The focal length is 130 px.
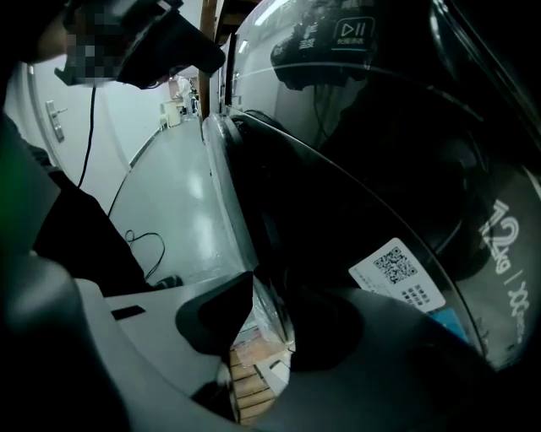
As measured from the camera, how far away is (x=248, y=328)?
44.3 cm

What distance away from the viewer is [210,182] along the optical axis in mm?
1042

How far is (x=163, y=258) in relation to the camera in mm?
585

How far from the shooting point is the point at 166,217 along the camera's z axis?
2.524 ft

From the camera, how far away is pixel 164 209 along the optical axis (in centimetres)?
80.9

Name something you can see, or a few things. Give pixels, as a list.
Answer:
- door (338, 186)

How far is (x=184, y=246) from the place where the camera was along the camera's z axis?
657mm
